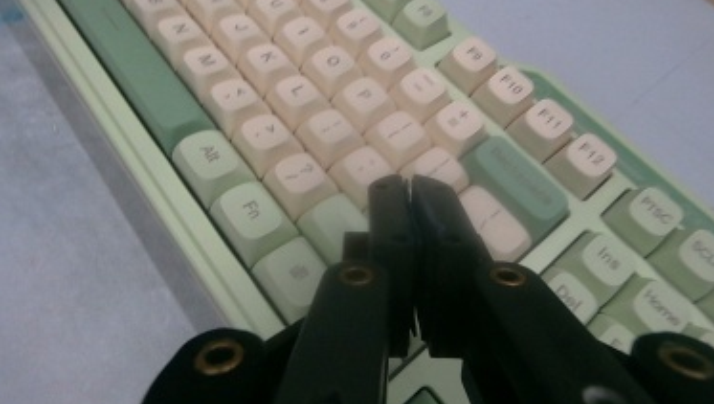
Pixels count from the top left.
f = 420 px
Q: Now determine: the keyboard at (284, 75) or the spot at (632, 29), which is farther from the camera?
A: spot at (632, 29)
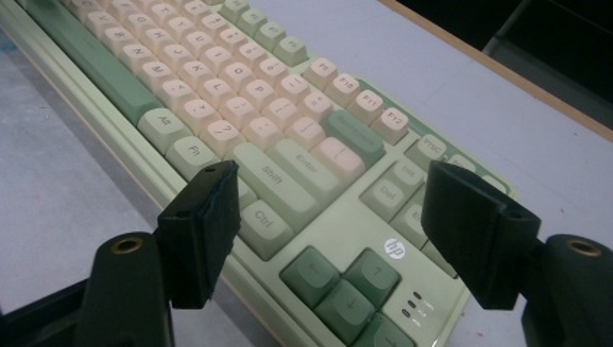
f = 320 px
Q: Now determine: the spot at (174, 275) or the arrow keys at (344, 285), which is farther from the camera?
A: arrow keys at (344, 285)
